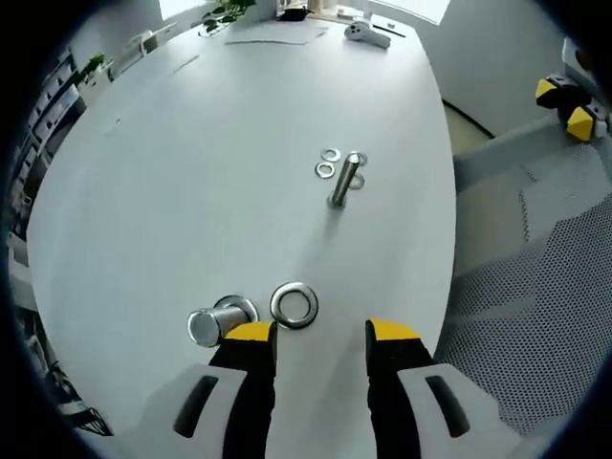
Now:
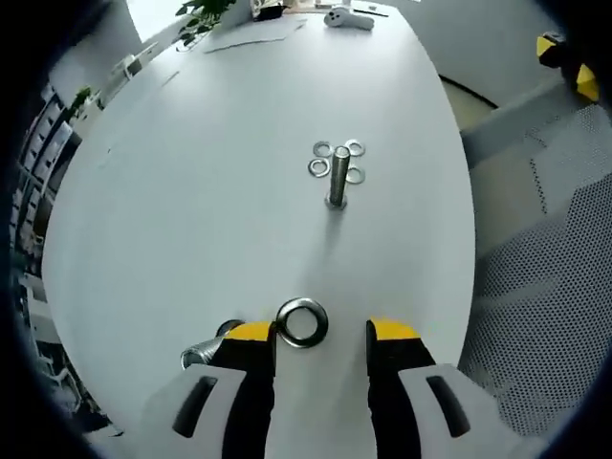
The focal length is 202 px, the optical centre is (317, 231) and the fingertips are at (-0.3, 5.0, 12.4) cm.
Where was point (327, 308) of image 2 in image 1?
[319, 295]
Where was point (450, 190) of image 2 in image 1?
[437, 207]
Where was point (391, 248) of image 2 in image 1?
[381, 249]
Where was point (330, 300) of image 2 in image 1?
[323, 288]
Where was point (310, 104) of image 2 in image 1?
[322, 112]
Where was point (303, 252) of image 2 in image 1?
[302, 242]
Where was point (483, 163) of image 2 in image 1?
[471, 188]
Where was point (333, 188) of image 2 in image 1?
[337, 190]
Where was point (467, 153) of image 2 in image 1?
[456, 177]
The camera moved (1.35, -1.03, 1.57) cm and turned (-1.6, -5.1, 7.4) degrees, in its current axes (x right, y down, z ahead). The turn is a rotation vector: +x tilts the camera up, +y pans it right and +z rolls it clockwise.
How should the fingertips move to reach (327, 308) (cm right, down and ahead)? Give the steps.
In image 1: (319, 295)
Lens distortion: small
Without the rotation = (319, 295) rotated by (1.6, 5.1, -7.4) degrees = (345, 287)
Parallax in y = 287 - 308 = -21 px
Pixels from centre = 287 - 231 = 56 px
Depth = (focal length × move down - pixels from centre × move ahead) / parallax = (202 × (-1.03) - 56 × 1.57) / (-21) = (-208.06 - 87.92) / (-21) = -295.98 / (-21) = 14.1 cm
Right of the camera ≈ 0.7 cm
Down from the camera ≈ 5.7 cm
Offset = (right, down, depth) - fingertips = (0.7, 5.7, 14.1) - (-0.3, 5.0, 12.4) = (1.0, 0.7, 1.7) cm
Is that point where the fingertips would close? no
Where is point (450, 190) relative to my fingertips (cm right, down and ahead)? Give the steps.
In image 1: (437, 207)
Lens distortion: too large to triangulate
Depth by eye ≈ 15.8 cm
Right of the camera ≈ 12.5 cm
Down from the camera ≈ -3.9 cm
Offset = (right, down, depth) - fingertips = (12.5, -3.9, 15.8) - (-0.3, 5.0, 12.4) = (12.8, -8.9, 3.4) cm
Is that point where the fingertips would close? no
